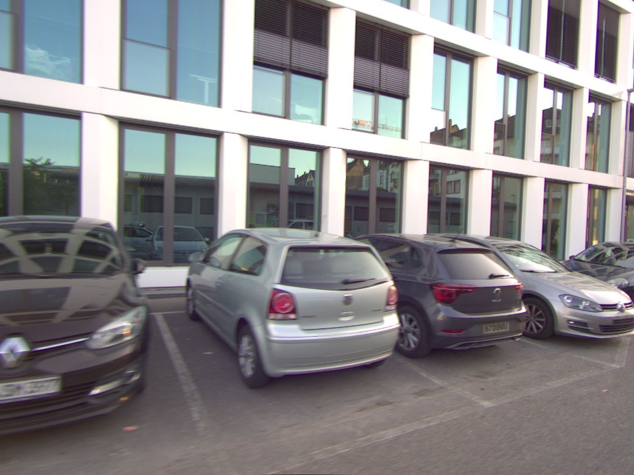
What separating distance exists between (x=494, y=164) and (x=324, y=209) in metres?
6.43

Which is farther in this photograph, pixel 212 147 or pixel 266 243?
pixel 212 147

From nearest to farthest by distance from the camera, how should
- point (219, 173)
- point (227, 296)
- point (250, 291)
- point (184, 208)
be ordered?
point (250, 291), point (227, 296), point (219, 173), point (184, 208)

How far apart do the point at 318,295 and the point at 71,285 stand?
6.91 ft

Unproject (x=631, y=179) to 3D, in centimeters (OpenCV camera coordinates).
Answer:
(1329, -238, 1695)

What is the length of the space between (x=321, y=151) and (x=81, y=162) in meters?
5.42

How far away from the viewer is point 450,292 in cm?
454

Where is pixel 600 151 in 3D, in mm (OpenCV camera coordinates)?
(11858, -3482, 16711)

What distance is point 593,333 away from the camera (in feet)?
18.9

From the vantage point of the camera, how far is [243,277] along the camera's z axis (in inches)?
154

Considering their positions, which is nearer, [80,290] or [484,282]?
[80,290]

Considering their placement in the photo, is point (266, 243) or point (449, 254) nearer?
point (266, 243)

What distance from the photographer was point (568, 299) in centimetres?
595

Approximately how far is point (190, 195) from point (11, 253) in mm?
20919

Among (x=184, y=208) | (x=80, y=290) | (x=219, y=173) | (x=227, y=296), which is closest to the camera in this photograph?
(x=80, y=290)

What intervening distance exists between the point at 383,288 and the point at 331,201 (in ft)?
20.2

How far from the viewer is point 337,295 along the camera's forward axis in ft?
12.0

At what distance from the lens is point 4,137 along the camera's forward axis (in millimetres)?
6925

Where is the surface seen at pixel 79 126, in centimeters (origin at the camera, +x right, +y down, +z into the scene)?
(-445, -199, 718)

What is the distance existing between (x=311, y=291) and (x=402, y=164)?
28.3 feet

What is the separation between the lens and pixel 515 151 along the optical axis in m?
14.2

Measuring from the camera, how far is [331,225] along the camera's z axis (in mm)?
9902

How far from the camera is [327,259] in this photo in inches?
169
